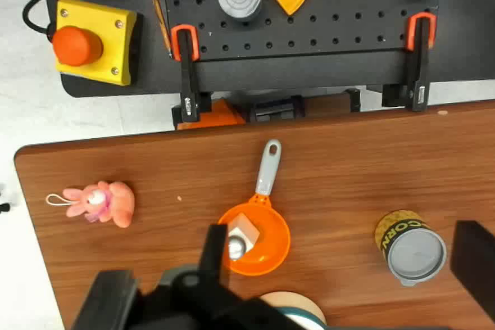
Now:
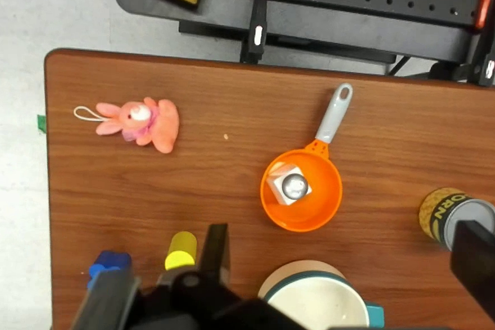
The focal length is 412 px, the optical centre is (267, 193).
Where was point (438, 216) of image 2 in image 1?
[384, 245]
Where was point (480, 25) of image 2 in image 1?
[410, 47]
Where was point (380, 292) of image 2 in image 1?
[351, 309]
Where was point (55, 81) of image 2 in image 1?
[26, 177]
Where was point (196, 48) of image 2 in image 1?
hidden
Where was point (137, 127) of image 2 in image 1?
[97, 209]
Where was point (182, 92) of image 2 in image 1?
[133, 167]
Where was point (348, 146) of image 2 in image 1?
[293, 189]
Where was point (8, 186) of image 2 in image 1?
hidden
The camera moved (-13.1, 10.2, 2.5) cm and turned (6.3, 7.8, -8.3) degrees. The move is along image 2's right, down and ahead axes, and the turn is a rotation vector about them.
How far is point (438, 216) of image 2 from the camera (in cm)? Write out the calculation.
In image 1: (384, 245)
Lens distortion: small
Without the rotation = (384, 245) rotated by (-6.3, -7.8, 8.3) degrees = (315, 302)
Parallax in x = 315 − 438 = -123 px
Pixels from centre = 315 − 267 = 48 px
Depth = (focal length × move right − pixels from centre × move ahead) ÷ parallax = (412 × (-13.1) − 48 × 2.5) ÷ (-123) = (-5397.2 − 120) ÷ (-123) = -5517.2 ÷ (-123) = 44.9 cm
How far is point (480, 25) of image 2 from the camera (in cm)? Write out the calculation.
In image 1: (410, 47)
Lens distortion: small
Without the rotation = (410, 47) rotated by (-6.3, -7.8, 8.3) degrees = (361, 117)
Parallax in x = 361 − 480 = -119 px
Pixels from centre = 361 − 267 = 94 px
Depth = (focal length × move right − pixels from centre × move ahead) ÷ parallax = (412 × (-13.1) − 94 × 2.5) ÷ (-119) = (-5397.2 − 235) ÷ (-119) = -5632.2 ÷ (-119) = 47.3 cm
